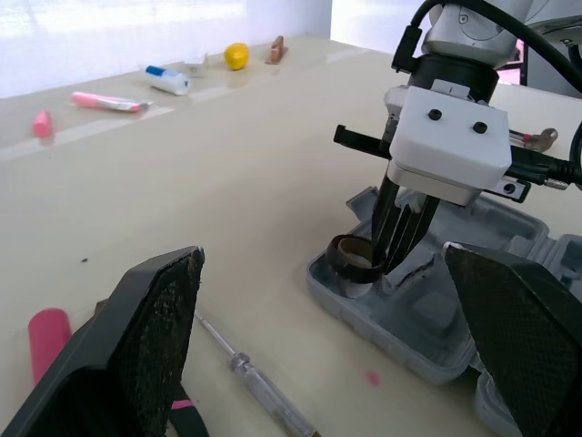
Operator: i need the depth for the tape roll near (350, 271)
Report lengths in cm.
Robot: 23cm
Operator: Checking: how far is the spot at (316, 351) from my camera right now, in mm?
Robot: 220mm
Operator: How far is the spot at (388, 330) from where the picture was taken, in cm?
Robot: 23cm
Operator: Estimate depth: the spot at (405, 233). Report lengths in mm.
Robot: 228mm
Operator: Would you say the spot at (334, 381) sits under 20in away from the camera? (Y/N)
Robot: Y
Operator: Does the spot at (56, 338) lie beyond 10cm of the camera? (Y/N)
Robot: Y
